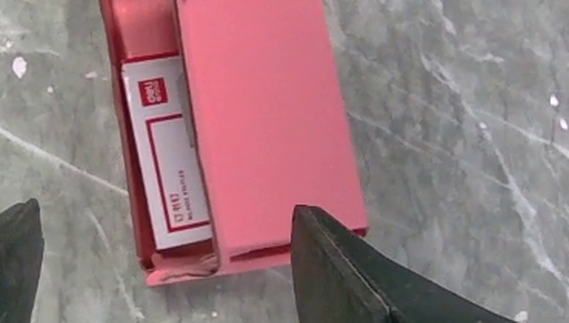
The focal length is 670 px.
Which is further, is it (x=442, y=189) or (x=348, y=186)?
(x=442, y=189)

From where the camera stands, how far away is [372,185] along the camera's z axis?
28.2 centimetres

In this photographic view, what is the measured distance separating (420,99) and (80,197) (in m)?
0.147

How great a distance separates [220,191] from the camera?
19.4 centimetres

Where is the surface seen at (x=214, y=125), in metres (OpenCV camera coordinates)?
(-0.021, -0.011, 0.197)

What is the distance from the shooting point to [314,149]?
218 millimetres

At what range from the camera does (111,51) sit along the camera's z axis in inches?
10.20

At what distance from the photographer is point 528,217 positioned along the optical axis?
29.6 cm

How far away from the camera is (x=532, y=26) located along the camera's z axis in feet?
1.021

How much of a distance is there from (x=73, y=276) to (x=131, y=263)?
2.3 cm

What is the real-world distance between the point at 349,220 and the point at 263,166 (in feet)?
0.117

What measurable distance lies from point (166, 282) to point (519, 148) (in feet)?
0.527

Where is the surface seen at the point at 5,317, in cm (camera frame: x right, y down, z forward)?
(-5.0, 2.8, 11.5)

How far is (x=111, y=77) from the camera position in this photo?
0.261 m

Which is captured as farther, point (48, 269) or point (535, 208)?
point (535, 208)

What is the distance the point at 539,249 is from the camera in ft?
0.966

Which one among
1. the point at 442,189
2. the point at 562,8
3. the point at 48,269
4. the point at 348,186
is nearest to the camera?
the point at 348,186

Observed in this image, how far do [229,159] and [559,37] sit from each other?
0.613 ft

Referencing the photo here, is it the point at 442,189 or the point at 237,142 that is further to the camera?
the point at 442,189

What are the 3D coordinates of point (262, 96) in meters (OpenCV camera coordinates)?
(-0.008, -0.021, 0.210)

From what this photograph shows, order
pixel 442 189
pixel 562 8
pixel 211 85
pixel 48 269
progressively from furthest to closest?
pixel 562 8 > pixel 442 189 > pixel 48 269 > pixel 211 85

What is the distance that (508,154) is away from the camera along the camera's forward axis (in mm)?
298

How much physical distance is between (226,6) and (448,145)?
126mm
